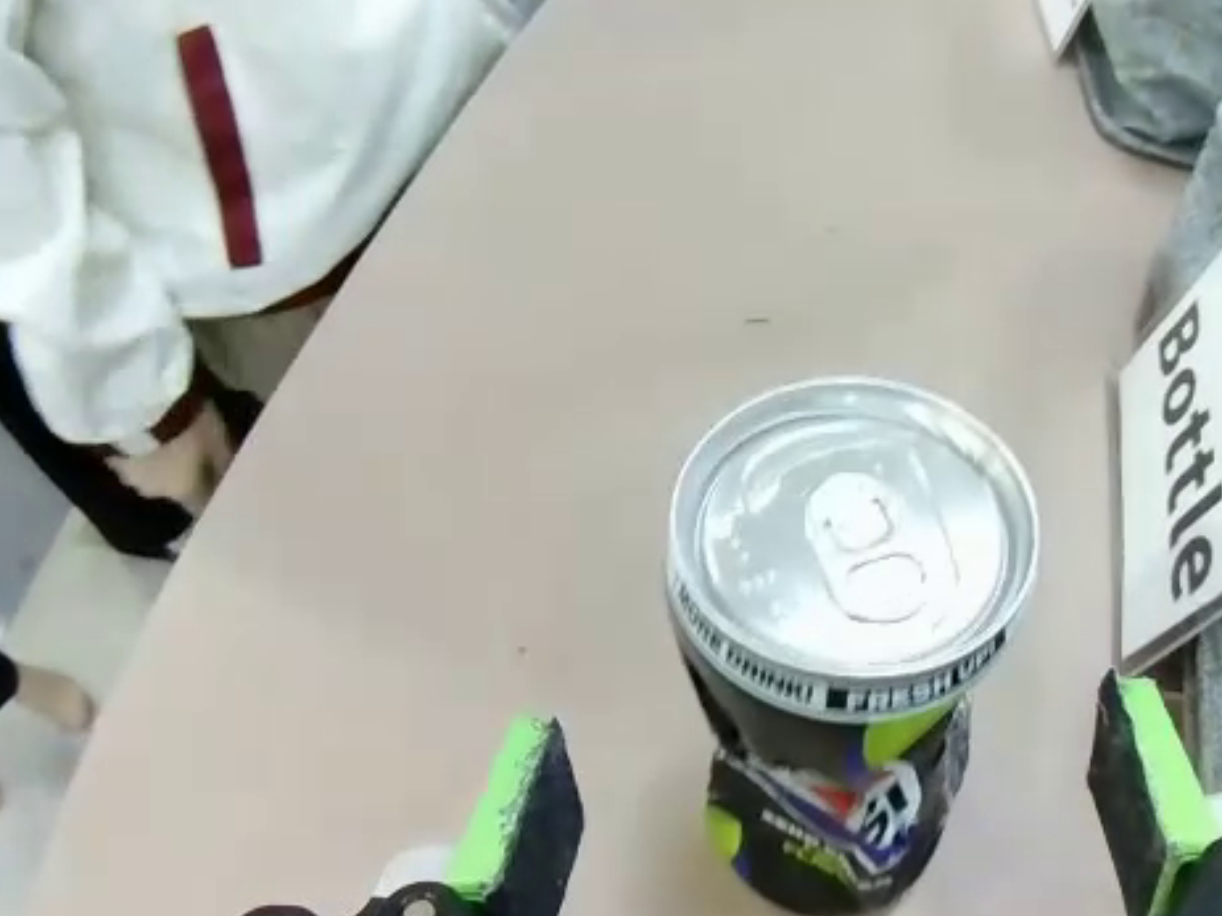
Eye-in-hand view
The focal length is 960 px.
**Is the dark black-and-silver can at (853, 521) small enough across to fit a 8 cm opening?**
yes

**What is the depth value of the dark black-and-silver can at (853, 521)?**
around 13.4 cm

